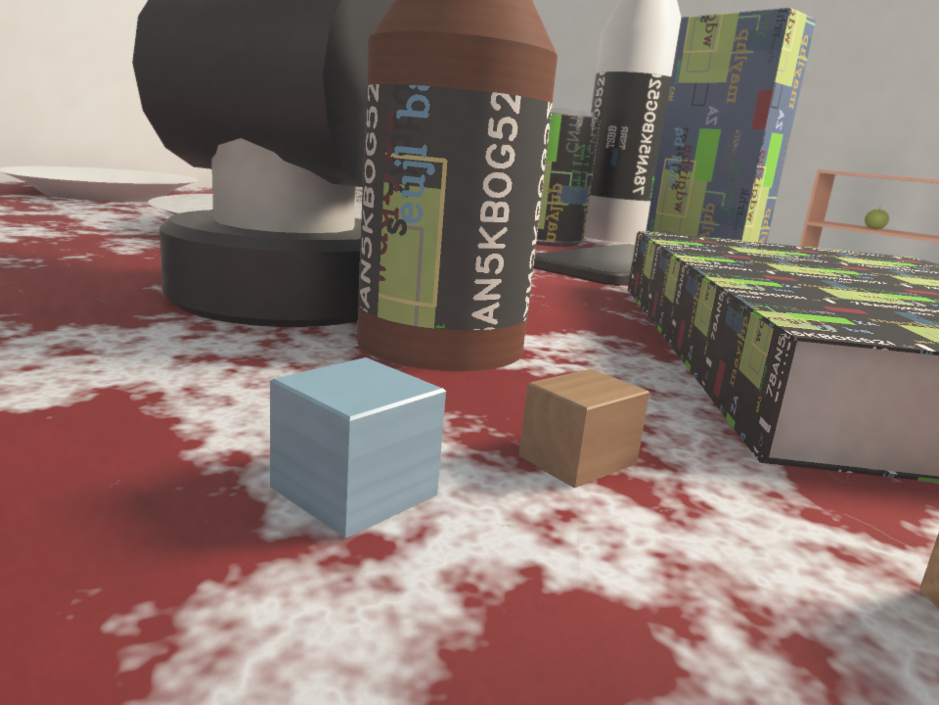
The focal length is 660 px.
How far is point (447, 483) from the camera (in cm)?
15.4
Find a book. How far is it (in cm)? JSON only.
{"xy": [804, 348], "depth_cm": 17.2}
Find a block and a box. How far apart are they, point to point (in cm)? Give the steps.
Block: at (582, 426), depth ≈ 15.2 cm
Box: at (729, 122), depth ≈ 50.3 cm
Gap across the image ≈ 25.7 cm
Depth gap = 50.3 - 15.2 = 35.1 cm
Total distance = √(gap across the image² + depth gap²) = √(25.7² + 35.1²) = 43.5 cm
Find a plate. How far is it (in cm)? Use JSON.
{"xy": [97, 188], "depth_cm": 56.7}
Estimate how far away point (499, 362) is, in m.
0.238
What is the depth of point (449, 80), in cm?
20.2
